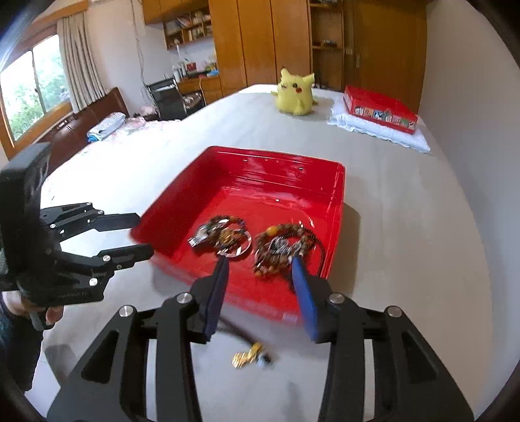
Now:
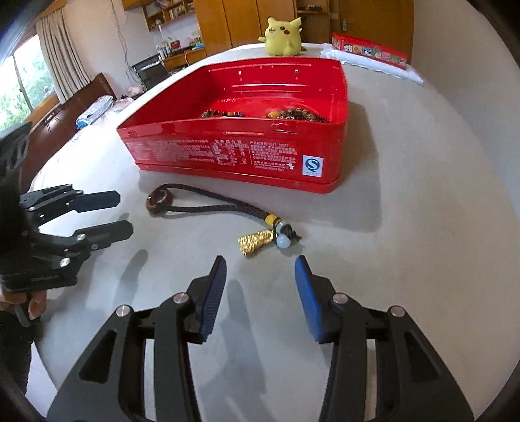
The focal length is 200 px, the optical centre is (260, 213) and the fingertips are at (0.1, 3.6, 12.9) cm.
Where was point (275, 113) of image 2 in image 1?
[273, 228]
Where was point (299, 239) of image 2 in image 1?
[273, 363]
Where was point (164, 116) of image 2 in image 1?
[173, 212]
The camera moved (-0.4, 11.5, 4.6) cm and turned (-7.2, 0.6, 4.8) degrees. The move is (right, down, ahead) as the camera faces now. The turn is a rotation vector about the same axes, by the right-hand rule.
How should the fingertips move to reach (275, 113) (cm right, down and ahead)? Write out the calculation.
In image 1: (273, 228)
Lens distortion: too large to triangulate
Depth by eye: about 23.4 cm
Right of the camera: about 1.8 cm
Down from the camera: about -12.9 cm
From the fingertips = (right, down, depth) - fingertips = (1.8, -12.9, 23.4) - (0.1, 3.6, 12.9) = (1.7, -16.5, 10.5) cm
Between the fingers? no
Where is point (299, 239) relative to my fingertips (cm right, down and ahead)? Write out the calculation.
In image 1: (273, 363)
Lens distortion: too large to triangulate
Depth by eye: about 13.9 cm
Right of the camera = (x - centre x) * depth / focal length = (299 - 260) * 13.9 / 200 = 2.7 cm
Down from the camera = (y - centre y) * depth / focal length = (239 - 213) * 13.9 / 200 = 1.8 cm
From the fingertips = (right, down, depth) - fingertips = (2.7, 1.8, 13.9) - (0.1, 3.6, 12.9) = (2.6, -1.8, 1.0) cm
Between the fingers? maybe
